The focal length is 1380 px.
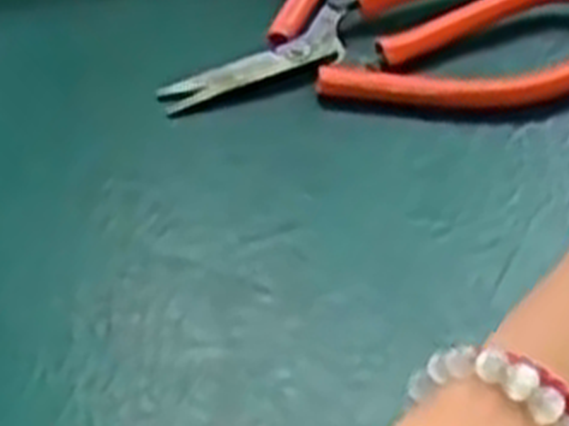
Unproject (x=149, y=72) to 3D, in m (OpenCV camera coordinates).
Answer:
(-0.033, -0.034, 0.340)

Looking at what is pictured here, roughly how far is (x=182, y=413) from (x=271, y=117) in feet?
0.28

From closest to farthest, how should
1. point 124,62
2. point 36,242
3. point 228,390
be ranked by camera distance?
point 228,390
point 36,242
point 124,62

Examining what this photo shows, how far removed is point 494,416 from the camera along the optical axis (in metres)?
0.20

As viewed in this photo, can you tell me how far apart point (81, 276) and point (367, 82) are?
84 millimetres

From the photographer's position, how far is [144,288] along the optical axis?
0.951 feet

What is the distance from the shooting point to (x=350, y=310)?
0.941 ft

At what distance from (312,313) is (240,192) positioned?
3.8cm

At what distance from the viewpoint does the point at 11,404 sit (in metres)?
0.27

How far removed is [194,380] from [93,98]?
8.9cm

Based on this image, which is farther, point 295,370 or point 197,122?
point 197,122

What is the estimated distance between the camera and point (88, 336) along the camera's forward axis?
282 millimetres

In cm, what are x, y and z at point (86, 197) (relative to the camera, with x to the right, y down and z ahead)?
(-4.3, -0.3, 30.8)

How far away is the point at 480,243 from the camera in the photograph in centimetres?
30.3

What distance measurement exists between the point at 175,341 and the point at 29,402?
0.03 m

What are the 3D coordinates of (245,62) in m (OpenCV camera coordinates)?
(-0.009, -0.037, 0.339)

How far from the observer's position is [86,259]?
0.30 metres

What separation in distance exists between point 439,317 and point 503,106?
0.06 metres

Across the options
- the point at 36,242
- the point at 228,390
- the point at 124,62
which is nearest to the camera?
the point at 228,390

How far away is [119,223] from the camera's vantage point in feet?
0.99

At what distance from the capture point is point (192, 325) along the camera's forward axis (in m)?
0.28

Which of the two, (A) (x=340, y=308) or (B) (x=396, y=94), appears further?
(B) (x=396, y=94)
